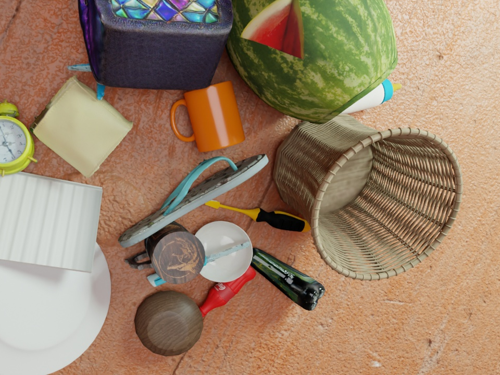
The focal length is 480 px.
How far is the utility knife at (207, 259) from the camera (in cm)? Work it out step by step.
Opposite edges: (148, 280), (251, 245)
Real size across the view ≈ 18.2 cm
Apparent size = √((251 − 148)² + (280 − 245)²) = 109 px
Distance from the camera = focal length × real size ÷ apparent size = 480 × 18.2 ÷ 109 = 80.1 cm
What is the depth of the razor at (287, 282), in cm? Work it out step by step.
Opposite edges: (253, 248), (323, 295)
Real size across the view ≈ 14.7 cm
Apparent size = √((323 − 253)² + (295 − 248)²) = 84 px
Distance from the camera = focal length × real size ÷ apparent size = 480 × 14.7 ÷ 84 = 84.0 cm
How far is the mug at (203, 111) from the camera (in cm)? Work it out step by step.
Opposite edges: (171, 128), (238, 111)
Real size across the view ≈ 11.0 cm
Apparent size = √((238 − 171)² + (128 − 111)²) = 69 px
Distance from the camera = focal length × real size ÷ apparent size = 480 × 11.0 ÷ 69 = 76.5 cm
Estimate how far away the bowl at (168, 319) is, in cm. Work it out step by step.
Opposite edges: (134, 322), (203, 322)
Real size across the view ≈ 11.5 cm
Apparent size = 203 − 134 = 69 px
Distance from the camera = focal length × real size ÷ apparent size = 480 × 11.5 ÷ 69 = 80.0 cm
